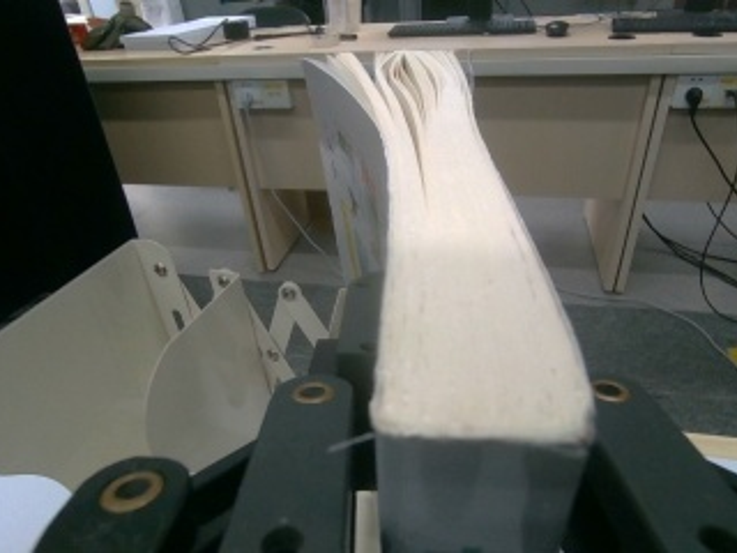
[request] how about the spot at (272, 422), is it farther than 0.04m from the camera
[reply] Yes
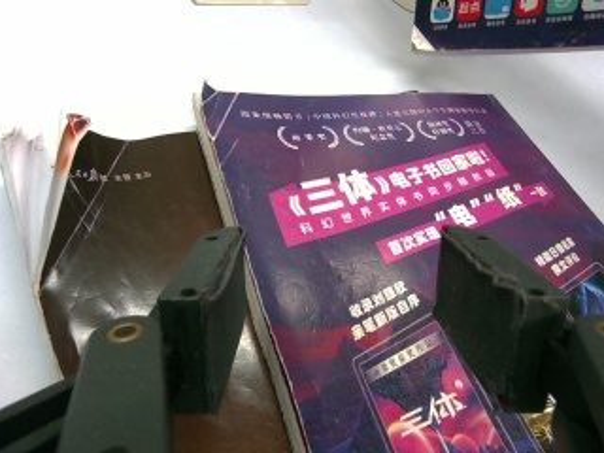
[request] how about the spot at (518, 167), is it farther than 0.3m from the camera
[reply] No
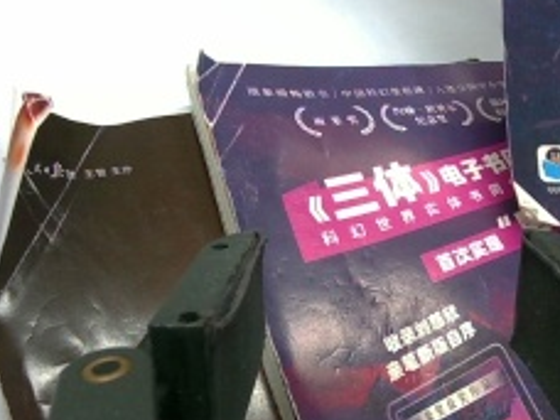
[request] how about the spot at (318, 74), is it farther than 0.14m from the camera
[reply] Yes
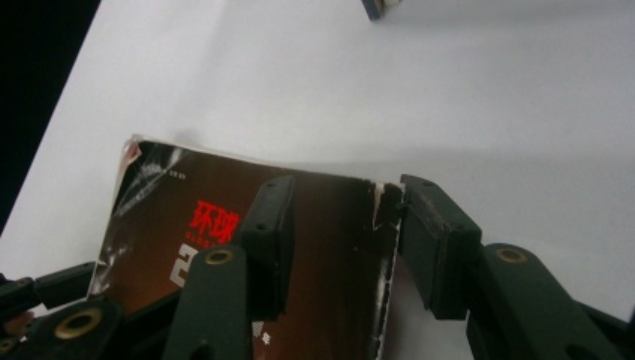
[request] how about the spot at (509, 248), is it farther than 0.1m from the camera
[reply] No
